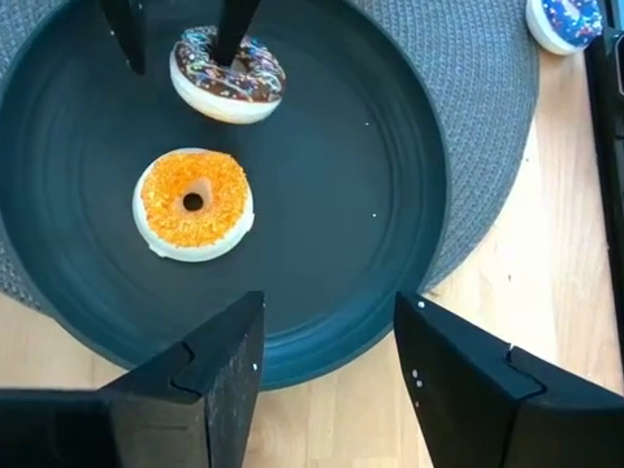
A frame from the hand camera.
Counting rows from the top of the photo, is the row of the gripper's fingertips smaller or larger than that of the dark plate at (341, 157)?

Larger.

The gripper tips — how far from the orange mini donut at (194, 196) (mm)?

Approx. 86 mm.

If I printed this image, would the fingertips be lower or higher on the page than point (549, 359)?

Higher.

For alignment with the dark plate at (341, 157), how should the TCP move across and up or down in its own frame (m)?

0.017 m to the right and 0.021 m up.

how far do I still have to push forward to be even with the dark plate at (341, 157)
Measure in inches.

Approx. 4.6 in.

